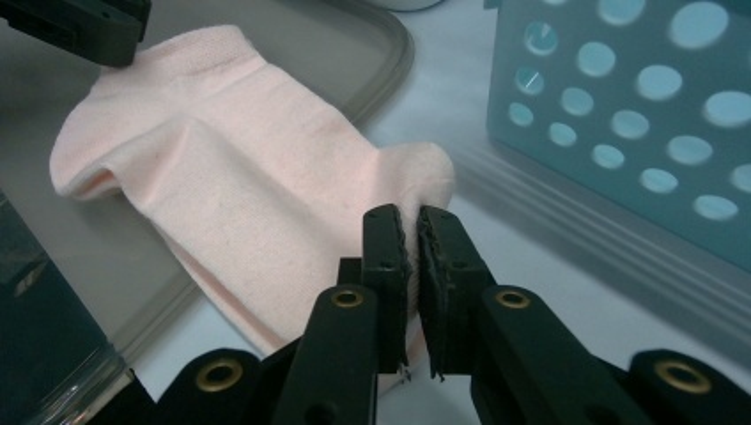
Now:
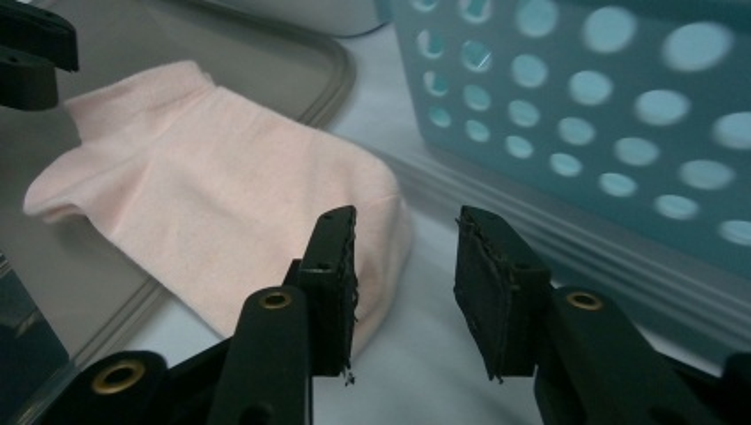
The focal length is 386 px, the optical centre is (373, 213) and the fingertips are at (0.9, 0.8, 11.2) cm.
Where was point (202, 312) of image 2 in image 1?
[244, 297]
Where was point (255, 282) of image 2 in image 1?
[306, 266]
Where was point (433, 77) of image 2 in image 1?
[528, 73]
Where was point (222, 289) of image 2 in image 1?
[267, 271]
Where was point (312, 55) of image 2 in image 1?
[368, 31]
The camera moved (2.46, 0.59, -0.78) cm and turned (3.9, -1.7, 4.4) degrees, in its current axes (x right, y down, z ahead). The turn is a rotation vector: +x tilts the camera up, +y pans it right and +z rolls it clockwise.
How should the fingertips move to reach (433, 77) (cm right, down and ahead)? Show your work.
Same point in image 1: (528, 73)
Lens distortion: small
With the camera's turn undone = (528, 73) rotated by (-3.9, 1.7, -4.4) degrees = (528, 89)
Disparity in x = 528 - 433 = 95 px
Pixels from centre = 528 - 373 = 155 px
Depth = (focal length * move right - pixels from centre * move ahead) / disparity = (386 * 2.46 - 155 * (-0.78)) / 95 = (949.56 - (-120.9)) / 95 = 1070.46 / 95 = 11.3 cm
Right of the camera = (x - centre x) * depth / focal length = (433 - 373) * 11.3 / 386 = 1.8 cm
Down from the camera = (y - centre y) * depth / focal length = (77 - 213) * 11.3 / 386 = -4.0 cm
Offset = (right, down, depth) - fingertips = (1.8, -4.0, 11.3) - (0.9, 0.8, 11.2) = (0.9, -4.8, 0.1) cm
Would the fingertips close on that exact spot? no
